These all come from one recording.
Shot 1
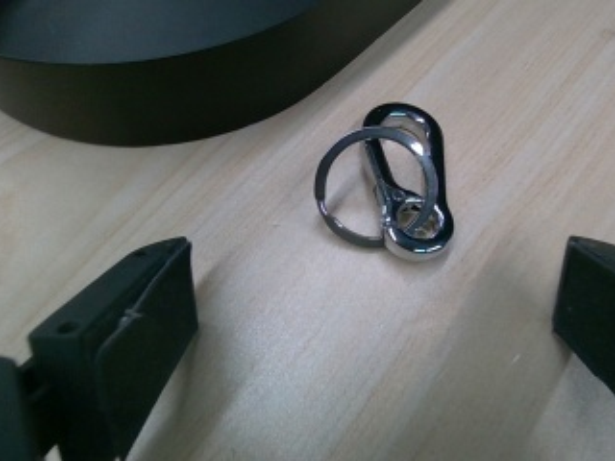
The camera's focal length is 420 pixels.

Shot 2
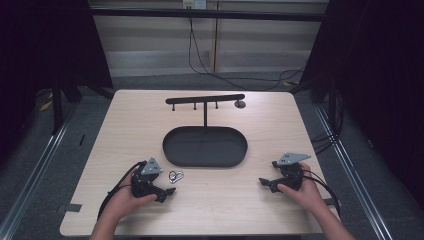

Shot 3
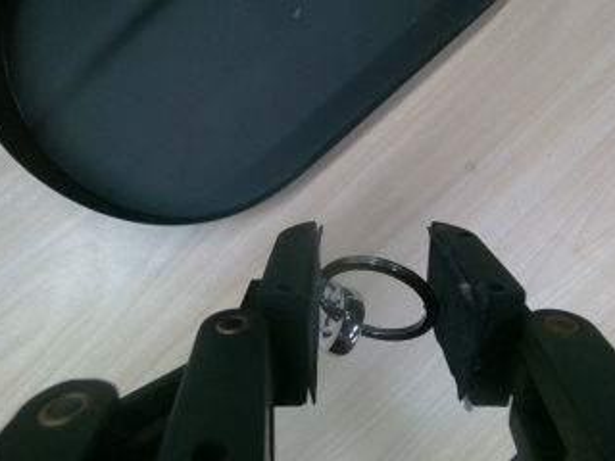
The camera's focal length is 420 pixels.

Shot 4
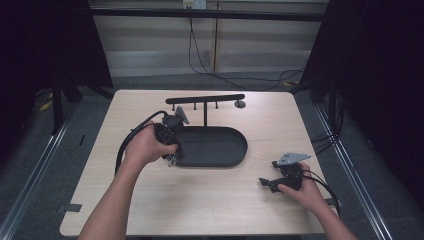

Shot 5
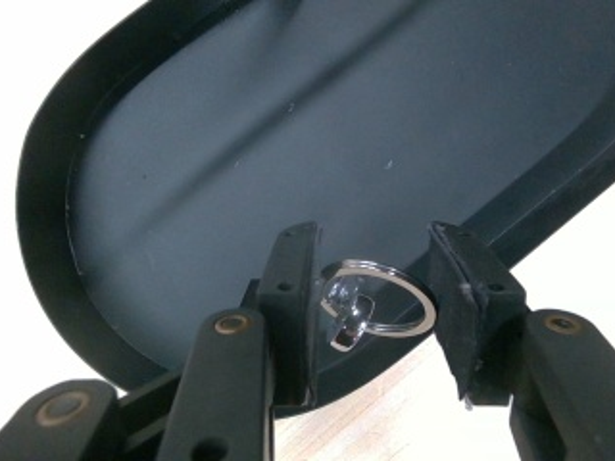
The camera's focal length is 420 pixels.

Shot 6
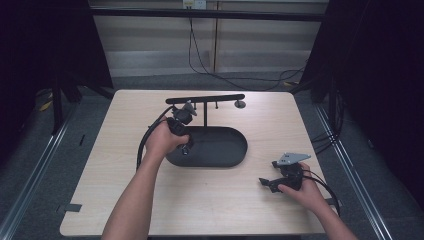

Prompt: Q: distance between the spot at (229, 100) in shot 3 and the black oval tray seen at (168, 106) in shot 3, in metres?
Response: 0.029

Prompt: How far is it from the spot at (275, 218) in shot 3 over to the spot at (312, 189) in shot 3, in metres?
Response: 0.024

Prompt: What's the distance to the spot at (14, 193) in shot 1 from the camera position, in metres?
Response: 0.120

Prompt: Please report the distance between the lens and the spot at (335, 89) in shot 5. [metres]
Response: 0.179

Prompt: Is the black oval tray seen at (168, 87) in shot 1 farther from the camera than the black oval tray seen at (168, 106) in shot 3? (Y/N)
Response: N

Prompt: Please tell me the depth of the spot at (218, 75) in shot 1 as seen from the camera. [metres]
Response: 0.106

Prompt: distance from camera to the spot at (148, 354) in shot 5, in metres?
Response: 0.177

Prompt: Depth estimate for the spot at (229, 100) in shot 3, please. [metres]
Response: 0.206

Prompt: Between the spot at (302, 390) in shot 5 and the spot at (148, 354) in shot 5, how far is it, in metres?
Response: 0.118

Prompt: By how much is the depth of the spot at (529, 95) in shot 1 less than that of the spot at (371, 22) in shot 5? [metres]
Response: 0.051

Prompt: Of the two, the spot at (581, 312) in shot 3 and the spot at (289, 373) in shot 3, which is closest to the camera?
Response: spot at (289, 373) in shot 3

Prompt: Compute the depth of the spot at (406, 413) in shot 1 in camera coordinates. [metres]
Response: 0.091

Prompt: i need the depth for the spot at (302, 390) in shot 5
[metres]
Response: 0.080

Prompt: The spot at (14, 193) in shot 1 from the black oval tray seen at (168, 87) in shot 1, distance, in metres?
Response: 0.055

